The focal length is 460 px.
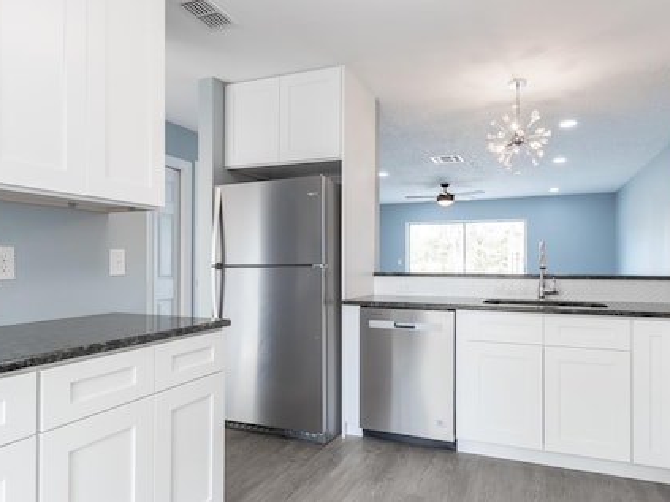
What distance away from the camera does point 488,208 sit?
30.1 ft

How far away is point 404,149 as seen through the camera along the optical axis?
541 centimetres

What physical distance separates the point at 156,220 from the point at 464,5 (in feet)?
10.0

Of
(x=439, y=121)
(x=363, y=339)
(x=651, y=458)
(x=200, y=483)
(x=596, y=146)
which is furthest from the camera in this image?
(x=596, y=146)

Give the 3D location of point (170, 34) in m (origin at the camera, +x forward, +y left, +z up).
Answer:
(2.71, 0.94, 1.25)

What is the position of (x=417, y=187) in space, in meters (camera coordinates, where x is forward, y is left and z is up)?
(7.90, -1.45, 1.10)

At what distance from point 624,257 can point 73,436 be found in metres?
8.27

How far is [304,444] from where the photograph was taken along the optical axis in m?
2.93

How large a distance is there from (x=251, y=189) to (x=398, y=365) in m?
1.51

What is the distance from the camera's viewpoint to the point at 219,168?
340 cm

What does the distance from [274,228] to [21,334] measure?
168 centimetres

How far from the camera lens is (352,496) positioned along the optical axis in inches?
88.4

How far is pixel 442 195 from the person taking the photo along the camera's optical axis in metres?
7.27

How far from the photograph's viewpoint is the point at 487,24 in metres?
2.53

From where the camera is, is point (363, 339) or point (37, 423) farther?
point (363, 339)

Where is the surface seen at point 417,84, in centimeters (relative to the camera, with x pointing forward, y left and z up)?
(343, -62, 125)

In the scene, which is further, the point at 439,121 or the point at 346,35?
the point at 439,121

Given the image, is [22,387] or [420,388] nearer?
[22,387]

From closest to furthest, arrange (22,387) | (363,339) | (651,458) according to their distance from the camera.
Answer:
(22,387) → (651,458) → (363,339)

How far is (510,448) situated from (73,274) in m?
2.48

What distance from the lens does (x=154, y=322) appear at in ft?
5.98

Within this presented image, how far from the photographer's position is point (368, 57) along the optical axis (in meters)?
2.97

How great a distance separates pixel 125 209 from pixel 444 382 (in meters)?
1.99
